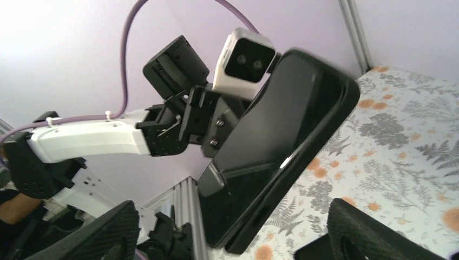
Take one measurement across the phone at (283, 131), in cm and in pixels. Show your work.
Physical size ≈ 14.3 cm
Edge pixels: (208, 244), (328, 66)
Size in pixels = √((328 - 208)² + (244 - 66)²) = 215 px
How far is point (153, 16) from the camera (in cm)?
60.7
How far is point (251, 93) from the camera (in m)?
0.247
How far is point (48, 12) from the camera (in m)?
0.556
